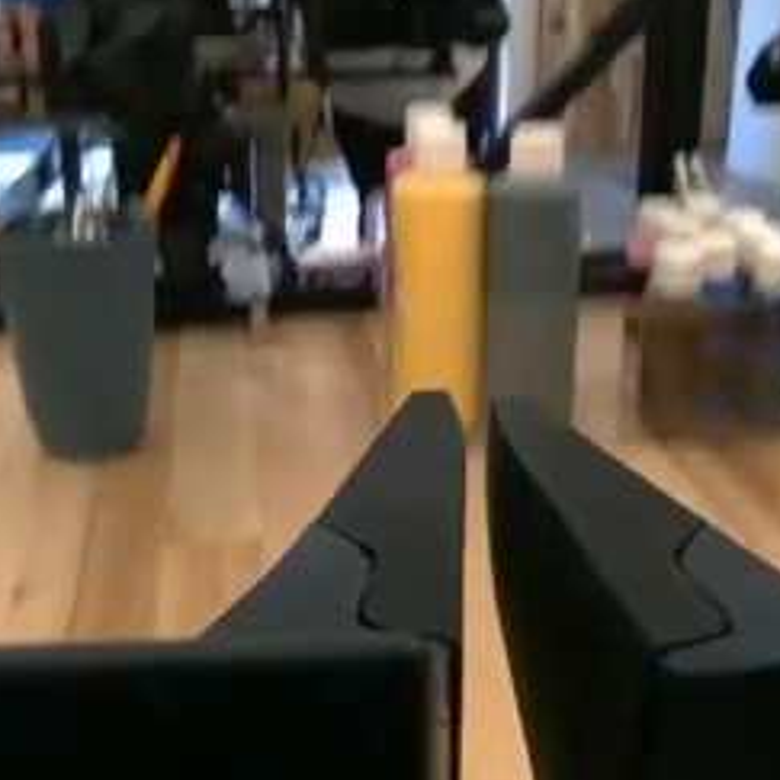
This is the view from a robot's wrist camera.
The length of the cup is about 13 centimeters.
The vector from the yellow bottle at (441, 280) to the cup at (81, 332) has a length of 18 centimeters.
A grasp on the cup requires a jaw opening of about 7 centimeters.
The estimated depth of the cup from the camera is 52 centimeters.
